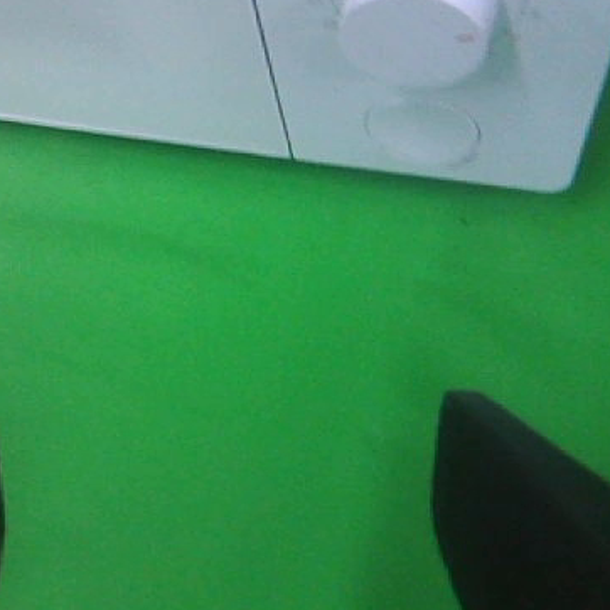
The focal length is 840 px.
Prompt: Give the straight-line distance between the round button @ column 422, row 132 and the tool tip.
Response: 0.167 meters

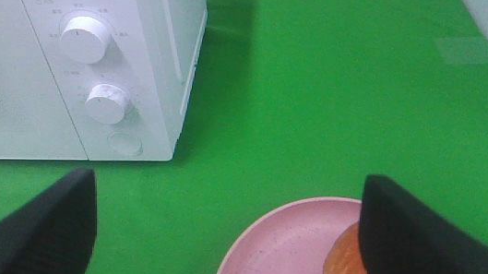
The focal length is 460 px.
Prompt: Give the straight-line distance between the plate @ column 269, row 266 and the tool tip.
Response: 0.303 meters

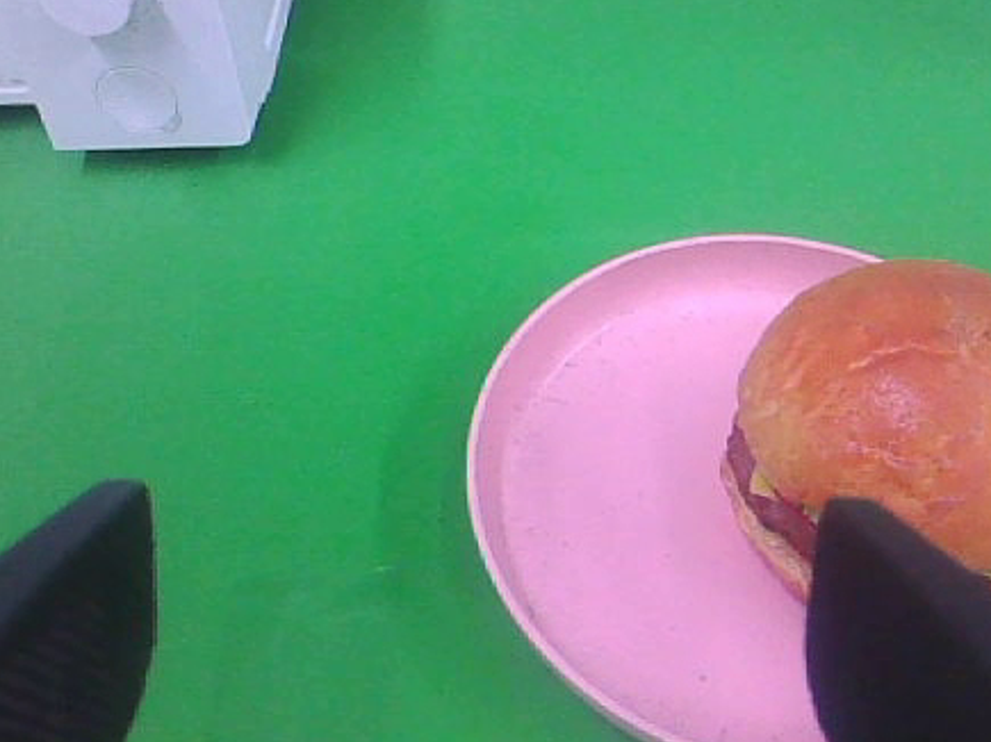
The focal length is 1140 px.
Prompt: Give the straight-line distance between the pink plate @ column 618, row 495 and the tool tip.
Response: 0.280 meters

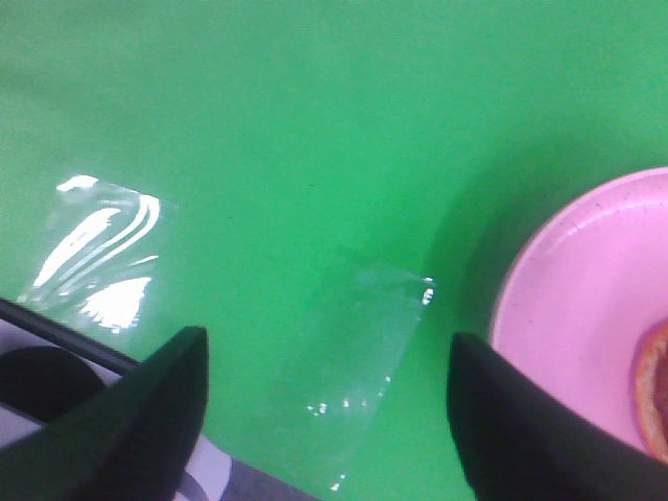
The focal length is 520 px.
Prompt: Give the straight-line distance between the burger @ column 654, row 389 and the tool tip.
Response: 0.244 meters

